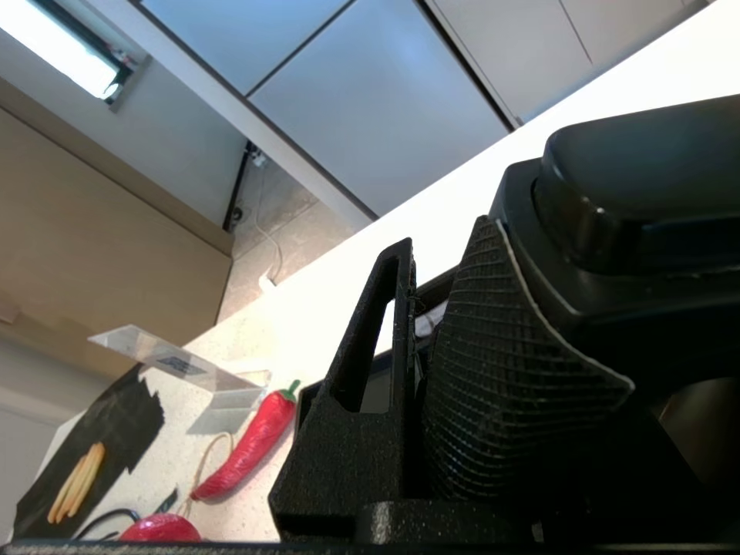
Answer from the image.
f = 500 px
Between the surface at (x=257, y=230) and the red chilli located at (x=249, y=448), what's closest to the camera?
It looks like the red chilli located at (x=249, y=448) is nearer.

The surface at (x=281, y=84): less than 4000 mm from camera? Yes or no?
yes

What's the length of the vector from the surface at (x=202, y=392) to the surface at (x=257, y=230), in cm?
266.2 cm or so.

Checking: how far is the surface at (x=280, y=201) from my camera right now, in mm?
3248 mm, roughly.

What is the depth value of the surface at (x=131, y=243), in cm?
Around 284.0 cm.

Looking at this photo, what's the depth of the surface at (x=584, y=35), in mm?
About 1583 mm from the camera.

